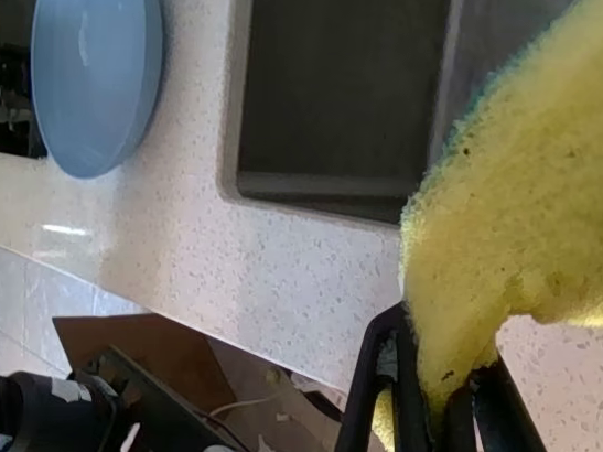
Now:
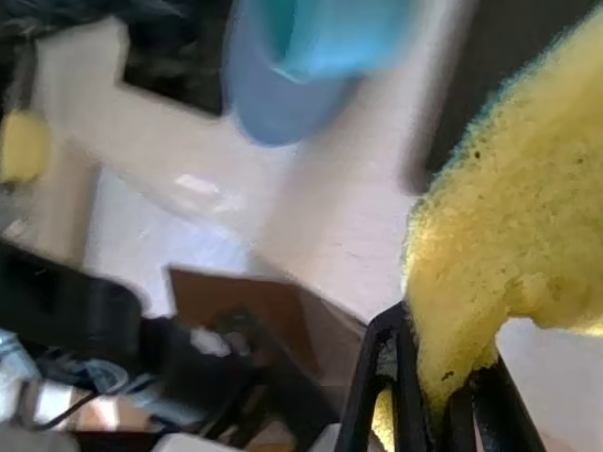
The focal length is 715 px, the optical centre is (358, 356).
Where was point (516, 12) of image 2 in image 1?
[304, 0]
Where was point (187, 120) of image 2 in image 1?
[13, 166]
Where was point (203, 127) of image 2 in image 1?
[29, 170]
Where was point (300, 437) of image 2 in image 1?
out of view
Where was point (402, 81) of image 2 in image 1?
[202, 87]
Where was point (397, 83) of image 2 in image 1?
[197, 90]
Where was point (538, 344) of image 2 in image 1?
hidden
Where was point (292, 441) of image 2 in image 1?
out of view
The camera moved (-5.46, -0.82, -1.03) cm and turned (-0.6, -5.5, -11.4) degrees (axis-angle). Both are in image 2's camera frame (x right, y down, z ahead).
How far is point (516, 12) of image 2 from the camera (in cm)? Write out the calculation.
In image 1: (304, 0)
Lens distortion: small
Corrected for the turn = (304, 0) rotated by (0.6, 5.5, 11.4) degrees = (445, -7)
Disparity in x = 445 - 516 = -71 px
Pixels from centre = 445 - 358 = 87 px
Depth = (focal length * move right - pixels from centre * move ahead) / disparity = (715 * (-5.46) - 87 * (-1.03)) / (-71) = (-3903.9 - (-89.61)) / (-71) = -3814.29 / (-71) = 53.7 cm
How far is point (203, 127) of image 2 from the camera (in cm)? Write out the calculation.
In image 1: (29, 170)
Lens distortion: small
Corrected for the turn = (29, 170) rotated by (0.6, 5.5, 11.4) degrees = (149, 116)
Disparity in x = 149 - 203 = -54 px
Pixels from centre = 149 - 358 = -209 px
Depth = (focal length * move right - pixels from centre * move ahead) / disparity = (715 * (-5.46) - (-209) * (-1.03)) / (-54) = (-3903.9 - 215.27) / (-54) = -4119.17 / (-54) = 76.3 cm
